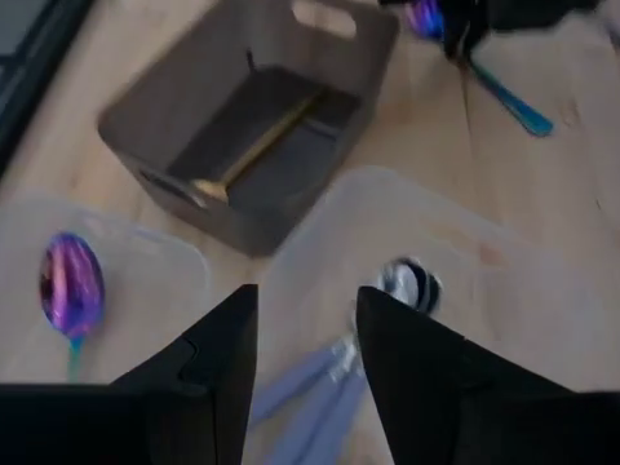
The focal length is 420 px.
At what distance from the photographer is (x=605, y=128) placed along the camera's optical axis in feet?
1.19

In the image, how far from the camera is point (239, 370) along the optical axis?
0.08 meters

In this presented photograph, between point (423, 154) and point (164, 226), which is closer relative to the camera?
point (164, 226)

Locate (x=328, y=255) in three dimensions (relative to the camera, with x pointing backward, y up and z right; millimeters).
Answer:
(-300, -16, 12)

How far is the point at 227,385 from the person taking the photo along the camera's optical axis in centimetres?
6.6

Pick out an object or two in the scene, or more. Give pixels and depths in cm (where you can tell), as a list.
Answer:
- clear tub [532, 279]
- dark bin [247, 123]: 35.8 cm

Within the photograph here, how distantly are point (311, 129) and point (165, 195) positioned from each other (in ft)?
0.46

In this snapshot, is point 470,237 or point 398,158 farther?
point 398,158

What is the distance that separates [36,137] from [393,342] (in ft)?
1.27

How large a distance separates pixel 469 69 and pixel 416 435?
0.39 m

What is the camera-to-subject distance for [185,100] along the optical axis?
12.56 inches

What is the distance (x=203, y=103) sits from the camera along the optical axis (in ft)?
1.13

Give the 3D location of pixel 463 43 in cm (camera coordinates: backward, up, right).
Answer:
(-38.6, 17.0, 13.6)

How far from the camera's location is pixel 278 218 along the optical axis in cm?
26.0

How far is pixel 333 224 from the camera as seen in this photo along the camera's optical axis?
313 millimetres

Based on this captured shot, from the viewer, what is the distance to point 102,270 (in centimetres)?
29.1

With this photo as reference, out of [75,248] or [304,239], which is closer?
[75,248]

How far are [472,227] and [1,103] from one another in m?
0.41
